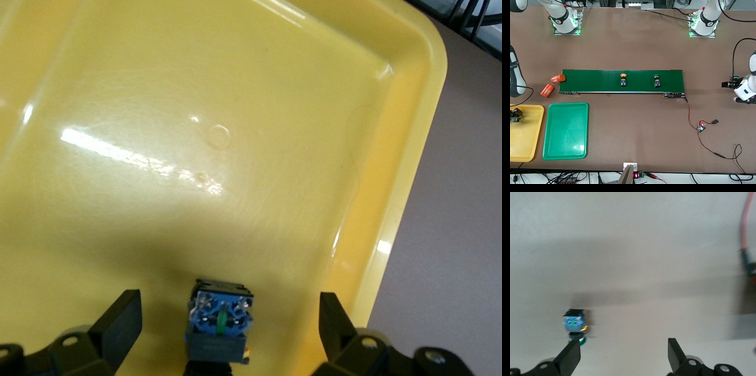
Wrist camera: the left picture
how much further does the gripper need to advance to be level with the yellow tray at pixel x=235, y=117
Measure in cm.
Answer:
approx. 5.5cm
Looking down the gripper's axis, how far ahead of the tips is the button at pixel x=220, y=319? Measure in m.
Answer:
approx. 0.008m
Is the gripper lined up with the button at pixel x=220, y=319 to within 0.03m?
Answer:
yes
